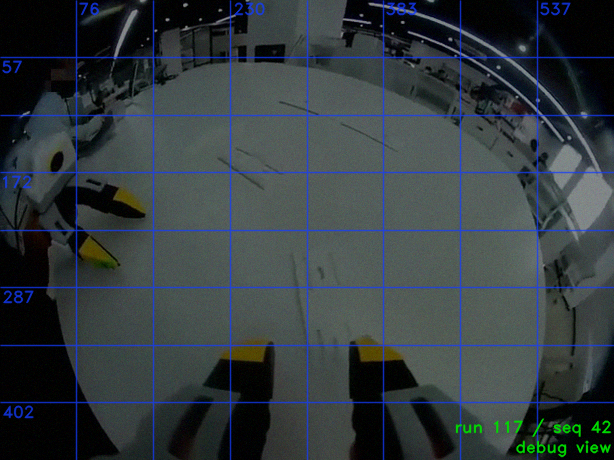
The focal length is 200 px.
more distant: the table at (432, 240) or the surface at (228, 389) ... table at (432, 240)
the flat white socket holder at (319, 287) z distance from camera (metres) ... 0.164
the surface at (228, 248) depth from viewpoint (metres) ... 0.174
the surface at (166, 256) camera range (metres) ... 0.161
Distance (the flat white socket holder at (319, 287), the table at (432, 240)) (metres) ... 0.147
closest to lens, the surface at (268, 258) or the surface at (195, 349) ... surface at (195, 349)
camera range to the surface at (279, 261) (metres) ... 0.173
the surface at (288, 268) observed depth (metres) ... 0.170
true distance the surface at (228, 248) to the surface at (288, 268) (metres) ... 0.058
